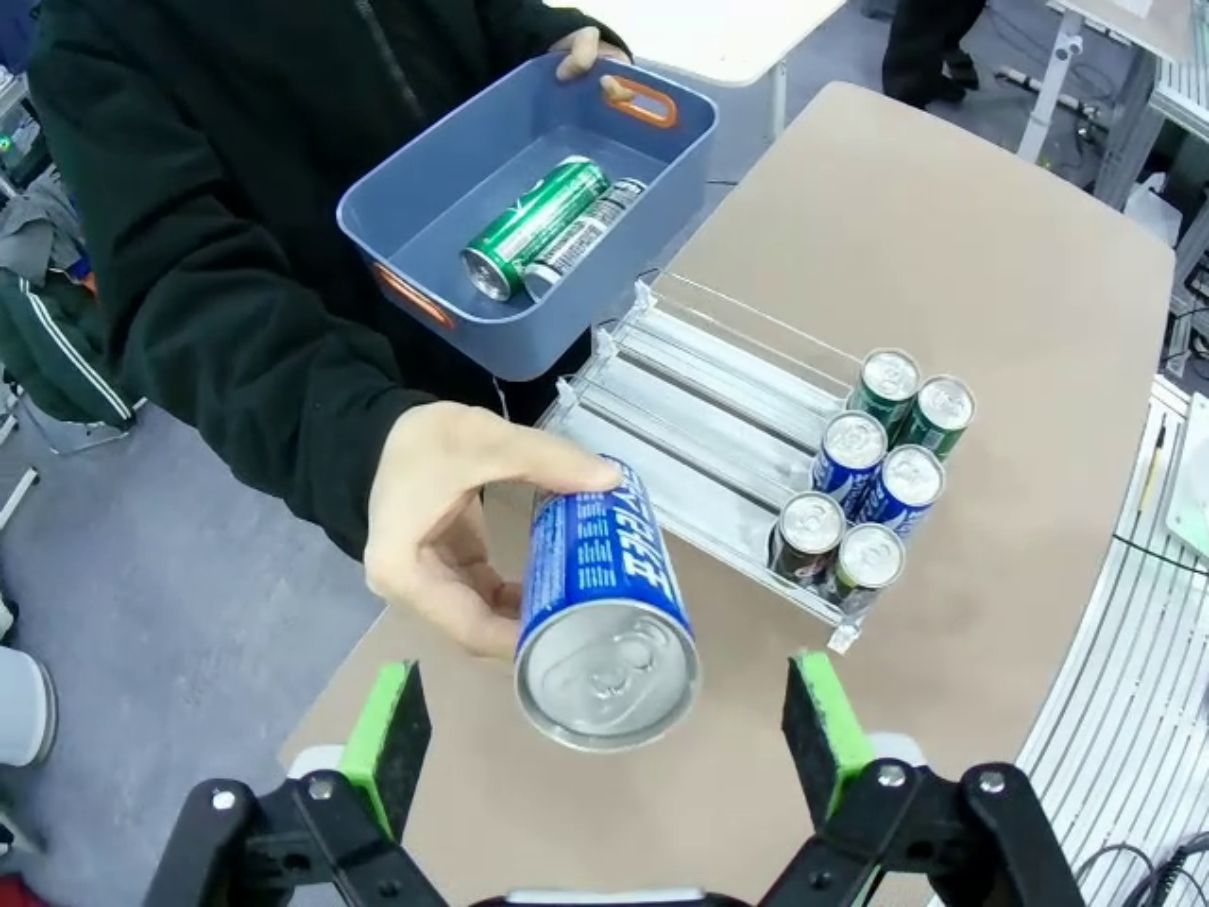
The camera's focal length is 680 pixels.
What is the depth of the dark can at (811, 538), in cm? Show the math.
Real size ~ 5.0 cm
Edge pixels: (777, 523), (834, 549)
Size in the image = sqrt((834 - 777)**2 + (549 - 523)**2) = 63 px
Distance from the camera = focal length * real size / size in the image = 680 * 5.0 / 63 = 54.0 cm
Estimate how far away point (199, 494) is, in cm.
181.8
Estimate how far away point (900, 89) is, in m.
2.00
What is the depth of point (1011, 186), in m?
0.78
